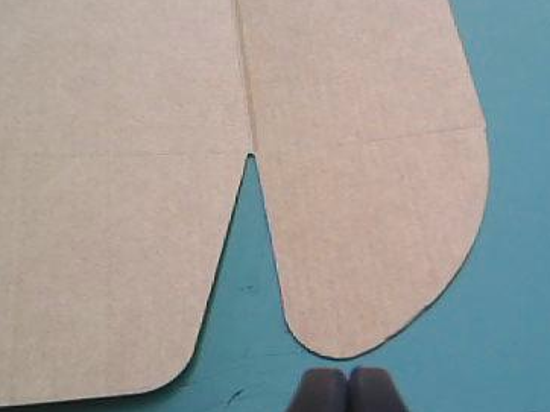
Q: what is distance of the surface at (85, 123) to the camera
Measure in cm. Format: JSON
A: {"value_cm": 31.8}
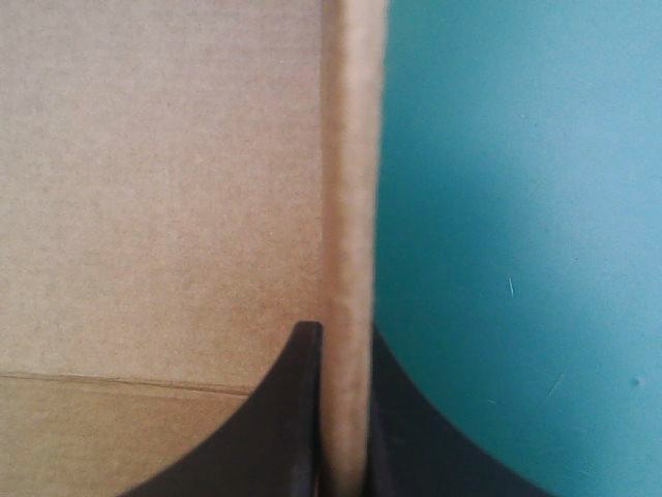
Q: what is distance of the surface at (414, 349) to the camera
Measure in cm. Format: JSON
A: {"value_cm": 31.0}
